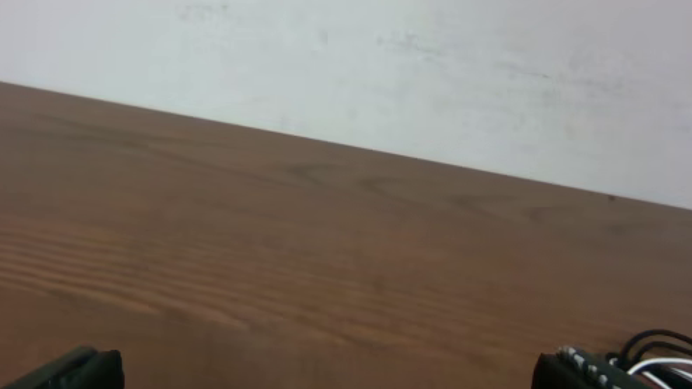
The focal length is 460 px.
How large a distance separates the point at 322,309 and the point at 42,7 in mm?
509

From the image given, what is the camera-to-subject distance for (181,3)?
0.540m

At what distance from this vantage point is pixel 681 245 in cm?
56.3

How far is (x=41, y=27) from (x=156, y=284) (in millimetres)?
422

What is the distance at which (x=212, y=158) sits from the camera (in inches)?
20.34

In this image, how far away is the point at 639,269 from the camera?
1.624 feet

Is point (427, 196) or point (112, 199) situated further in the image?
point (427, 196)

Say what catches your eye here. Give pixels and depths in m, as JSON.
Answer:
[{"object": "pale wall", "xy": [440, 45], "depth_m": 0.563}]

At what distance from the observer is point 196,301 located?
1.068 ft

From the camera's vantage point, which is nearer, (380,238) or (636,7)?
(380,238)

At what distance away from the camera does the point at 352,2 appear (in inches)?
21.23

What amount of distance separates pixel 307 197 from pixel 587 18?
15.43 inches

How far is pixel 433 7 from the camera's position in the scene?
542 millimetres

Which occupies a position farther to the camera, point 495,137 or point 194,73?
point 495,137

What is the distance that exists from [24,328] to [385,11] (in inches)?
18.63

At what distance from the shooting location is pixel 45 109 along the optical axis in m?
0.542

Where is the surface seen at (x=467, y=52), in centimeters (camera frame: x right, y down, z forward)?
(14.7, -17.3, 56.7)

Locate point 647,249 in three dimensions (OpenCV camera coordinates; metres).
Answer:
(0.353, 0.065, 0.538)
